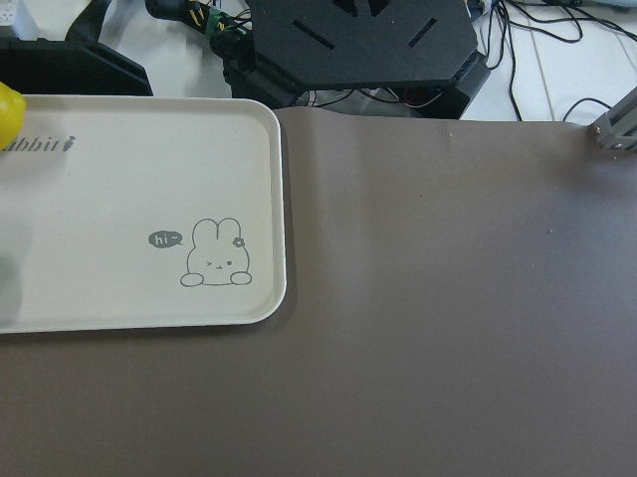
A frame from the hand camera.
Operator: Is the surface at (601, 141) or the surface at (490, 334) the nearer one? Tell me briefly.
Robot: The surface at (490, 334) is closest.
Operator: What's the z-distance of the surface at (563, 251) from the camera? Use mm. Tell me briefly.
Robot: 450 mm.
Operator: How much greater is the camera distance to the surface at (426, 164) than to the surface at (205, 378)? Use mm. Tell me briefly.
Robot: Approximately 96 mm.
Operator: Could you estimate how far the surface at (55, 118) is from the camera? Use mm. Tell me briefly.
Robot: I'd say 433 mm.
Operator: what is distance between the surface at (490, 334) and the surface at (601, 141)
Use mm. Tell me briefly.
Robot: Best guess: 255 mm.
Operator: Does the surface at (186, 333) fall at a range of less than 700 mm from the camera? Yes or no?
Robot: yes
